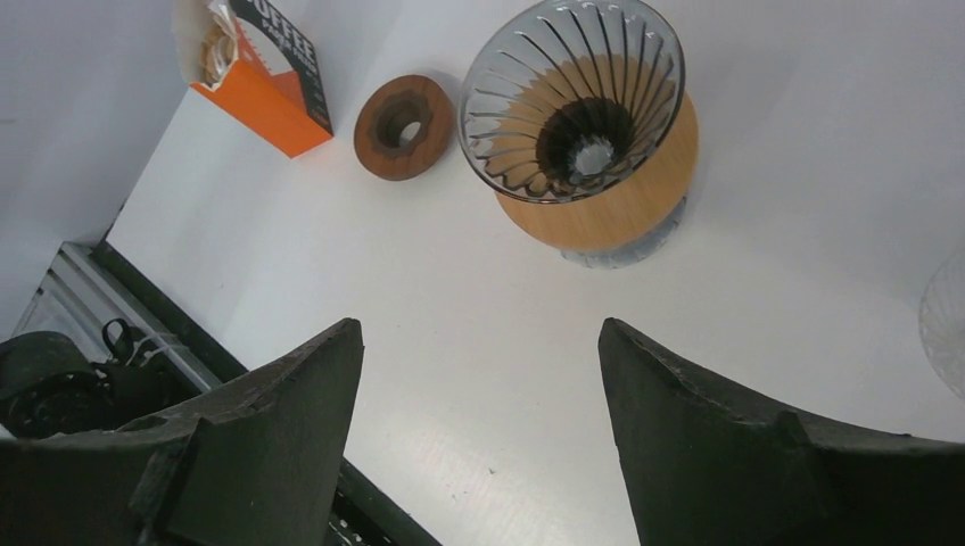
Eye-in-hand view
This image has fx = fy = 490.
Where's the orange filter box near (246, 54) relative to the claw, left or right? Tell me briefly.
Hmm, left.
Please say distance from gripper finger tip until the round wooden plate near (399, 147). Roughly is fine. Answer in a sentence.
That's about 32 centimeters.
How far does the hand need to go straight ahead to be even with the orange filter box? Roughly is fine. Tell me briefly.
31 centimeters more.
